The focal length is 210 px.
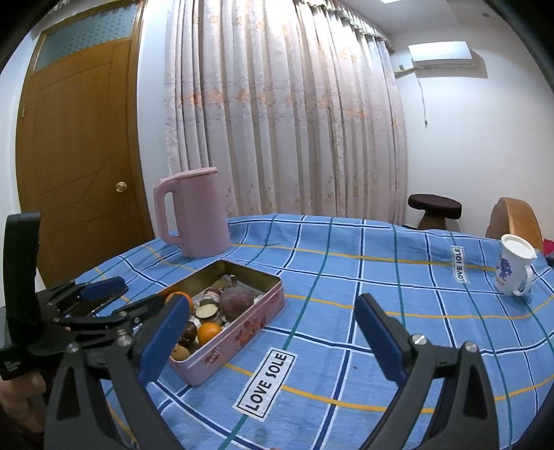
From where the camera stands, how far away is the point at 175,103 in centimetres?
83.9

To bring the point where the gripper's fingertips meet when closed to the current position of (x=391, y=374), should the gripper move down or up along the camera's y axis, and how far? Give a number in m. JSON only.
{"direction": "down", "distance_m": 0.019}

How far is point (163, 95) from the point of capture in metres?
0.827

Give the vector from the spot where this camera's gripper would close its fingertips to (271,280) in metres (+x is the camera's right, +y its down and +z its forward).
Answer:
(0.000, 0.033, 0.203)

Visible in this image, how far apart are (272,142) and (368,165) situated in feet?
3.351

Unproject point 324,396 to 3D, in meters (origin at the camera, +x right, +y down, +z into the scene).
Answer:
(0.056, 0.164, 0.168)

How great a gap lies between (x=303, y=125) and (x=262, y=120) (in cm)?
31.1

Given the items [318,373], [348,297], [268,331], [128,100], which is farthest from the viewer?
[128,100]

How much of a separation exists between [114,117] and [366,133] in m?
1.953

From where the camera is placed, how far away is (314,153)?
1.416 metres

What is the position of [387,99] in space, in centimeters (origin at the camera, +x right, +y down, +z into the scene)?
(126.5, -148.7, 166.9)

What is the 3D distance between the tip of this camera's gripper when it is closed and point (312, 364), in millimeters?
147

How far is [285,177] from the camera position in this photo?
1368 mm

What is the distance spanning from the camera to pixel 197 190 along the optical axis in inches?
18.42

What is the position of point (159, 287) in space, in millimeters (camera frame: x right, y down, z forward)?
(-227, 103, 383)

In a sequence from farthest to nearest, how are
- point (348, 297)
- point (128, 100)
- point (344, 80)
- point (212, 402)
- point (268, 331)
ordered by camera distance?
1. point (344, 80)
2. point (128, 100)
3. point (348, 297)
4. point (268, 331)
5. point (212, 402)

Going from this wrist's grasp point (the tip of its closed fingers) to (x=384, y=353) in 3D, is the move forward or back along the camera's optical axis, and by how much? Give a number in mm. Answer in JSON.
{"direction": "back", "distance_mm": 58}

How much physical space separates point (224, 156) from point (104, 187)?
68.6 cm

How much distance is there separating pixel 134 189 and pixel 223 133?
57.6 centimetres

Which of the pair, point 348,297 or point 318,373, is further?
point 348,297

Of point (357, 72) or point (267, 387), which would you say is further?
point (357, 72)

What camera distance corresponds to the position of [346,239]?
458mm

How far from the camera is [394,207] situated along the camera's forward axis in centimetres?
214.3

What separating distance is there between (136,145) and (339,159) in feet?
4.519

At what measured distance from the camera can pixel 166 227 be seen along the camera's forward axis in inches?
18.14

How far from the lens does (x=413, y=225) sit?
2.213 metres

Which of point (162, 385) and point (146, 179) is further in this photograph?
point (146, 179)
